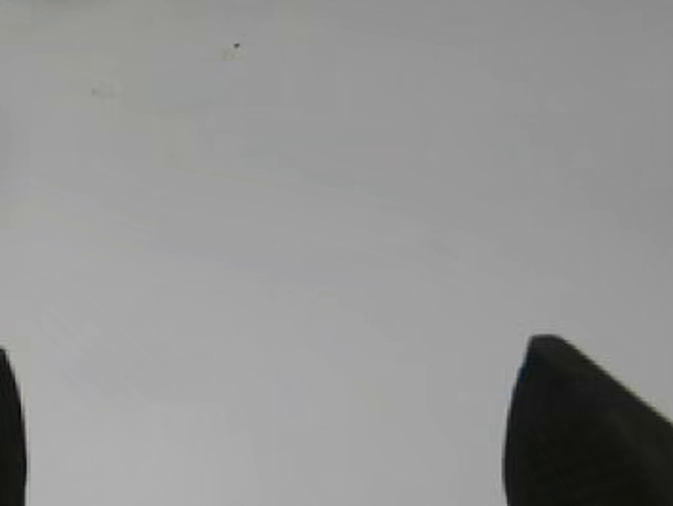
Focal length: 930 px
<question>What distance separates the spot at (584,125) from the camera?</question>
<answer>440 mm</answer>
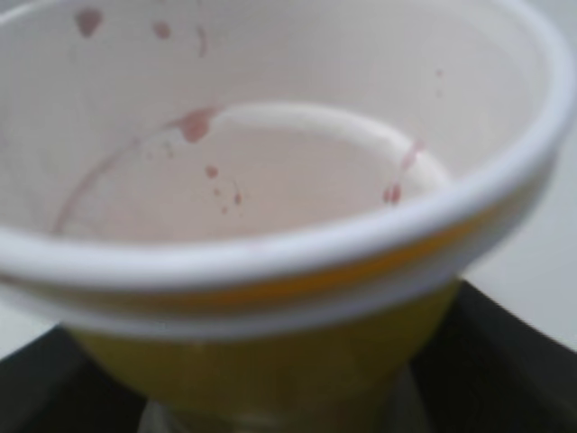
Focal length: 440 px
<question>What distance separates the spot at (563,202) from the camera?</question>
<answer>141 mm</answer>
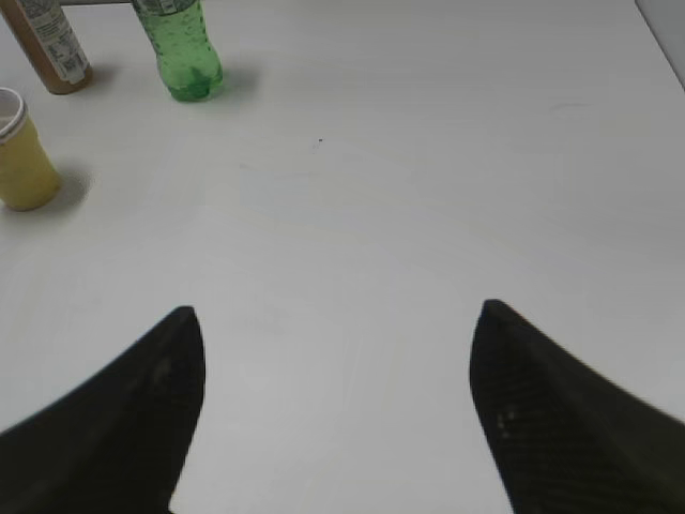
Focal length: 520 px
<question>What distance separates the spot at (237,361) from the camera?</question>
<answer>358 mm</answer>
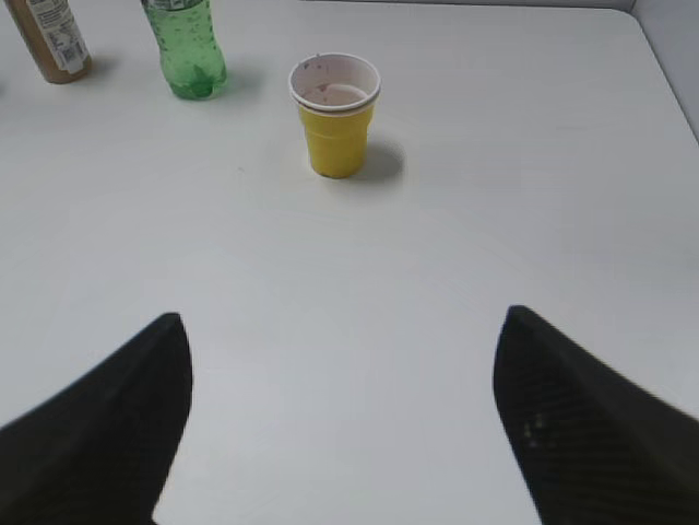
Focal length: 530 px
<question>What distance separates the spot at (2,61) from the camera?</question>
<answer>572 mm</answer>
